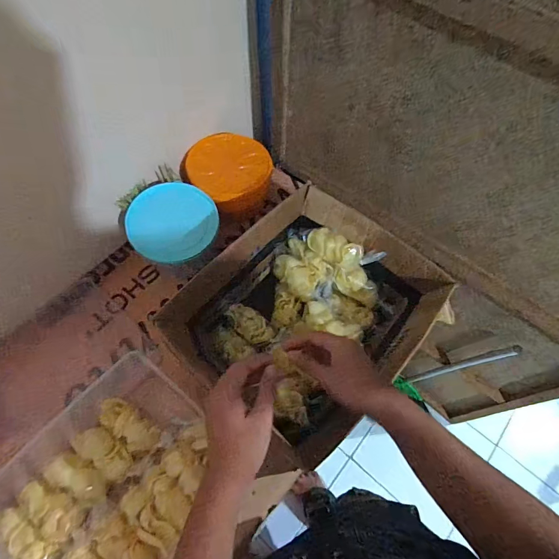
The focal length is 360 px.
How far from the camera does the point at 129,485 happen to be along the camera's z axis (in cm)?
62.0

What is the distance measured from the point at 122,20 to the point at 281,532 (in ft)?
4.982

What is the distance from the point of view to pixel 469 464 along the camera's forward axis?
0.404 m

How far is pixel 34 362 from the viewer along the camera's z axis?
2.482 feet

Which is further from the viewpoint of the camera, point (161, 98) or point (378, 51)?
point (161, 98)

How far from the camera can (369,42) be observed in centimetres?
60.5

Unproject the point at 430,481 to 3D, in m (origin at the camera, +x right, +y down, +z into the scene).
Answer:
(0.175, 0.234, 0.421)

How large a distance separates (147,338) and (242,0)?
0.718 metres

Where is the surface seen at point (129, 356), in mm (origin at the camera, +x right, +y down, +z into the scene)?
(-297, 153, 720)

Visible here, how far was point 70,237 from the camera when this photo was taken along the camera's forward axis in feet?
2.580

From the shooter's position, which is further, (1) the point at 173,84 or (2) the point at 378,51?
(1) the point at 173,84

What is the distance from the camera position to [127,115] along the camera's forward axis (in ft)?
2.507

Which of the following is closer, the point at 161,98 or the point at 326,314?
the point at 326,314

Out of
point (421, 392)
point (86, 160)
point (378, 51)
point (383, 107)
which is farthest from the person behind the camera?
point (421, 392)

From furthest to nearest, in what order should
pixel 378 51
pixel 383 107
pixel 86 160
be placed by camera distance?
pixel 86 160
pixel 383 107
pixel 378 51

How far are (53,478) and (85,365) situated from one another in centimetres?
22.6

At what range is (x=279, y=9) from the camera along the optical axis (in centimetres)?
66.3

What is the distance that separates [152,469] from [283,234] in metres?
0.496

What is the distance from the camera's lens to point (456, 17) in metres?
0.486

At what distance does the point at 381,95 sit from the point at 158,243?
1.704 feet

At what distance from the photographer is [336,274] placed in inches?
29.02

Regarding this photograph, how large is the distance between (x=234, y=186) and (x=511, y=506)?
73.7 centimetres

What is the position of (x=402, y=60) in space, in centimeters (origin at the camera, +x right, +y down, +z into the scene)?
(19.8, -35.4, 58.7)
